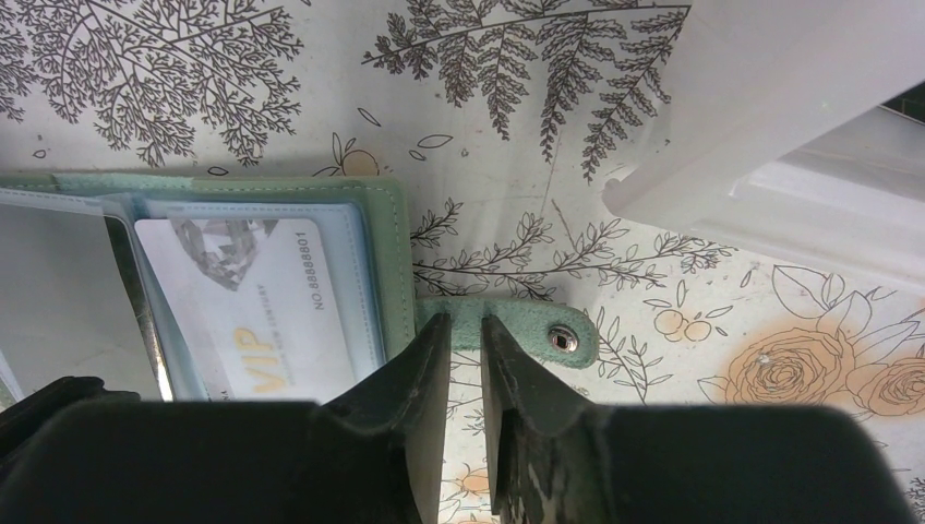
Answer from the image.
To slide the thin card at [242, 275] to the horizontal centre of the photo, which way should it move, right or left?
right
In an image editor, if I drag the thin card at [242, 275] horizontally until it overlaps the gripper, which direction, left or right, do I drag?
right
